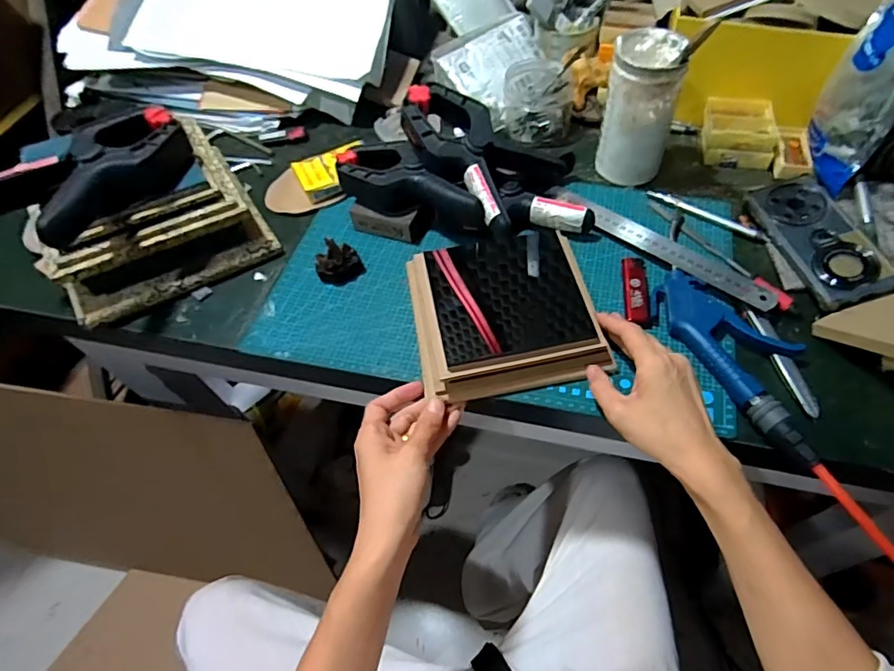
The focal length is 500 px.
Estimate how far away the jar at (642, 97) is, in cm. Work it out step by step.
Edges: (655, 27), (628, 187)
True size ≈ 17.6 cm
Size in pixels = sqrt((655 - 628)^2 + (187 - 27)^2) = 162 px
Distance from the camera = focal length * true size / size in pixels = 500 * 17.6 / 162 = 54.3 cm
